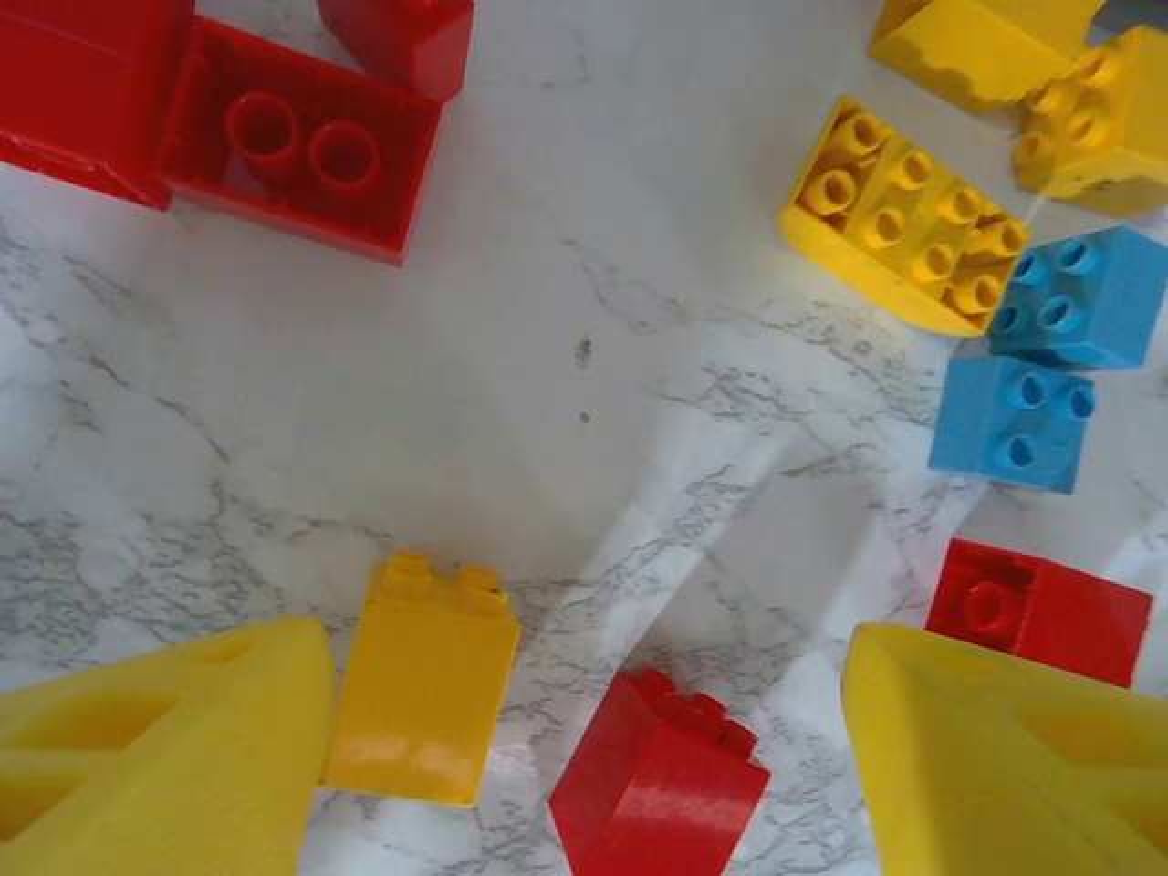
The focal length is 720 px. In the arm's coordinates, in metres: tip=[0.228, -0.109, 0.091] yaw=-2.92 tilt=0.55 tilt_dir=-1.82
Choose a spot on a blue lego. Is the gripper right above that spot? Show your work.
Blue lego: pixel (1081, 305)
Where the gripper would land: (500, 545)
Gap right in the picture ≈ 0.143 m
Gap up in the picture ≈ 0.061 m
Picture right, in the arm's axes = (cos(yaw), sin(yaw)) = (cos(-2.92), sin(-2.92)) = (-0.976, -0.220)
Picture up, in the arm's axes = (-sin(yaw), cos(yaw)) = (0.220, -0.976)
Move = gap right × picture right + gap up × picture up = 0.143 × (-0.976, -0.220) + 0.061 × (0.220, -0.976) = (-0.126, -0.091) m
New position = tip + move = (0.228, -0.109) + (-0.126, -0.091) = (0.102, -0.200) m
Length of the move = √((-0.126)² + (-0.091)²) = 0.155 m
Lined up (within 0.02 m)? 0.155 ≥ 0.02, so no
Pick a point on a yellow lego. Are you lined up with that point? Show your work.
Yellow lego: pixel (424, 685)
Where the gripper would land: (500, 545)
Gap right in the picture ≈ -0.019 m
Gap up in the picture ≈ -0.021 m
Picture right, in the arm's axes = (cos(yaw), sin(yaw)) = (cos(-2.92), sin(-2.92)) = (-0.976, -0.220)
Picture up, in the arm's axes = (-sin(yaw), cos(yaw)) = (0.220, -0.976)
Move = gap right × picture right + gap up × picture up = -0.019 × (-0.976, -0.220) + (-0.021) × (0.220, -0.976) = (0.014, 0.025) m
New position = tip + move = (0.228, -0.109) + (0.014, 0.025) = (0.242, -0.084) m
Length of the move = √(0.014² + 0.025²) = 0.029 m
Lined up (within 0.02 m)? 0.029 ≥ 0.02, so no
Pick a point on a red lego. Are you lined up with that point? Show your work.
Red lego: pixel (659, 792)
Where the gripper would land: (500, 545)
Gap right in the picture ≈ 0.030 m
Gap up in the picture ≈ -0.049 m
Picture right, in the arm's axes = (cos(yaw), sin(yaw)) = (cos(-2.92), sin(-2.92)) = (-0.976, -0.220)
Picture up, in the arm's axes = (-sin(yaw), cos(yaw)) = (0.220, -0.976)
Move = gap right × picture right + gap up × picture up = 0.030 × (-0.976, -0.220) + (-0.049) × (0.220, -0.976) = (-0.040, 0.041) m
New position = tip + move = (0.228, -0.109) + (-0.040, 0.041) = (0.188, -0.068) m
Length of the move = √((-0.040)² + 0.041²) = 0.057 m
Lined up (within 0.02 m)? 0.057 ≥ 0.02, so no
